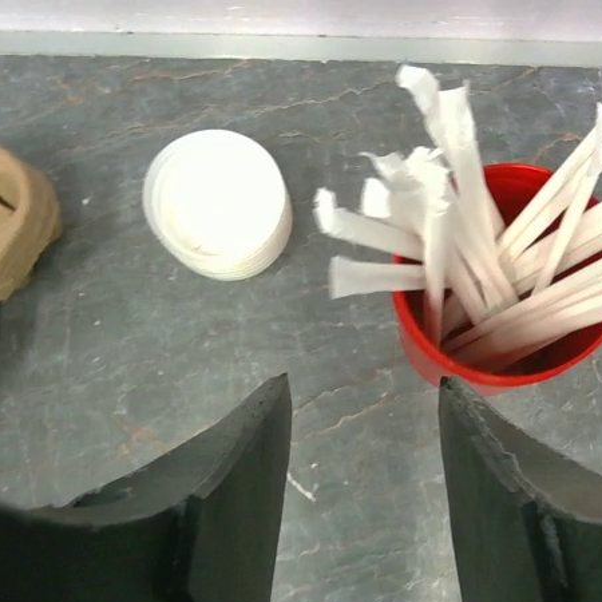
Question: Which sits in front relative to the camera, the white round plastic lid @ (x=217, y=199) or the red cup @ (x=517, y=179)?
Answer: red cup

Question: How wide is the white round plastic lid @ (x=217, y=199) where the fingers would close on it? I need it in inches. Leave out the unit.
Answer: 3.5

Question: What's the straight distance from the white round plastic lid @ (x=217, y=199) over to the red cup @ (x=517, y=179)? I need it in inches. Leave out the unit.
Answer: 7.9

